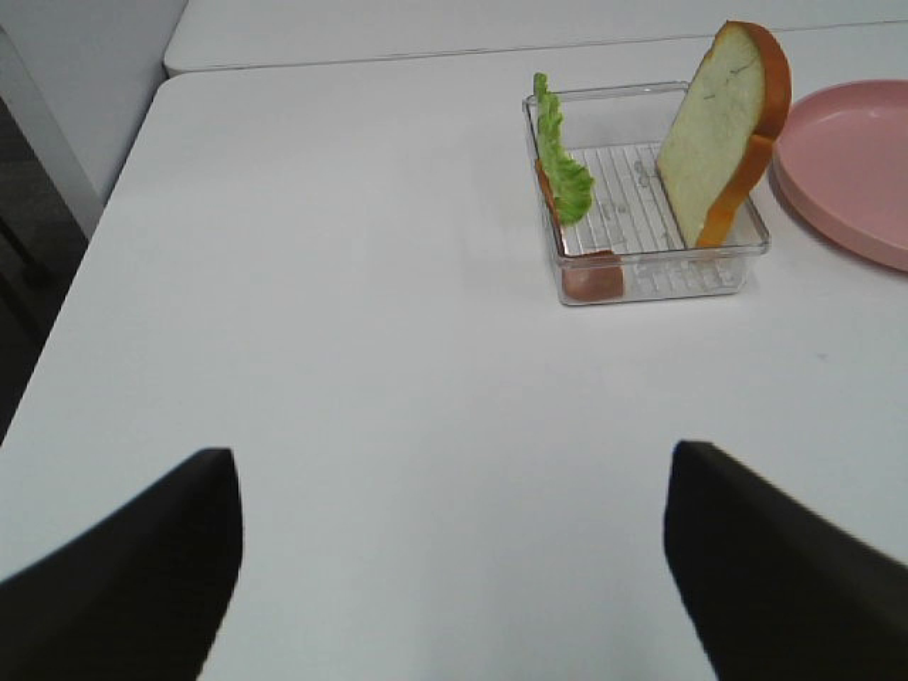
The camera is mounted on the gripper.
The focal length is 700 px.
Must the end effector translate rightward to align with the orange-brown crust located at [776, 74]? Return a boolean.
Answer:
true
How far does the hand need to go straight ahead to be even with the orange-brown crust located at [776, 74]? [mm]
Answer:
327mm
